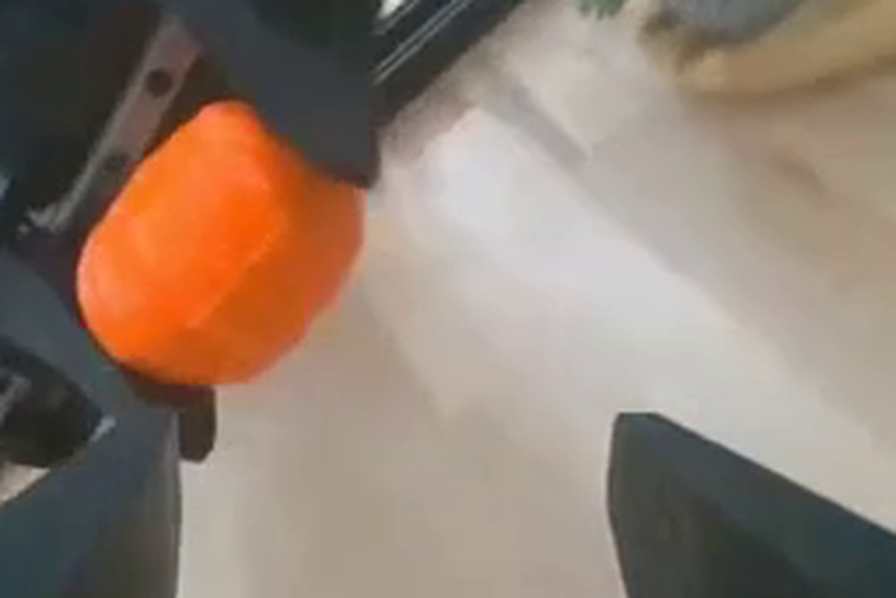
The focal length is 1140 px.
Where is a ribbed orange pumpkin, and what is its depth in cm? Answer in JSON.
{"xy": [222, 250], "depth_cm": 18.7}
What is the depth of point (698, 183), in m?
0.401
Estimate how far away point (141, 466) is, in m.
0.087
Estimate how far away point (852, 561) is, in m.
0.074
